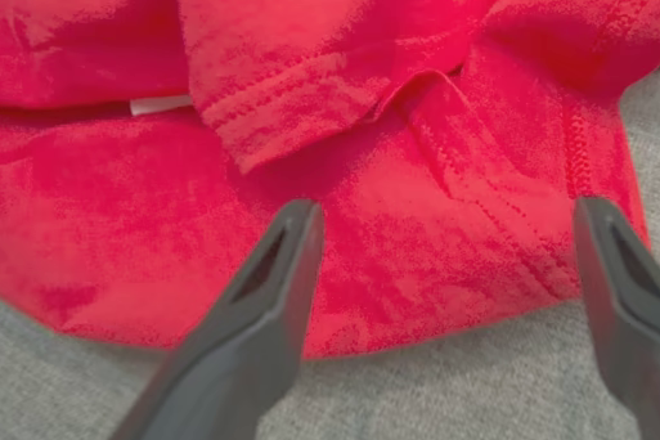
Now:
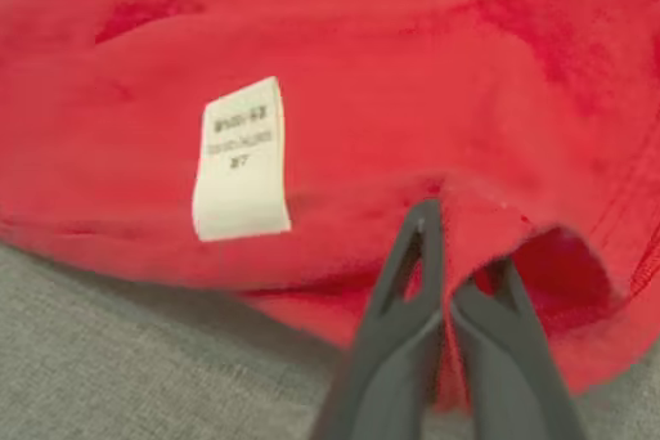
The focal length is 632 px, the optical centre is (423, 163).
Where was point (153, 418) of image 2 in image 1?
hidden
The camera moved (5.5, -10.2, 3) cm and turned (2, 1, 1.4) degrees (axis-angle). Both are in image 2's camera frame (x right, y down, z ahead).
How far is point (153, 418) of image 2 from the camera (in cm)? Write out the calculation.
Same point in image 1: hidden, so can't triangulate
Depth by eye ≈ 16.4 cm
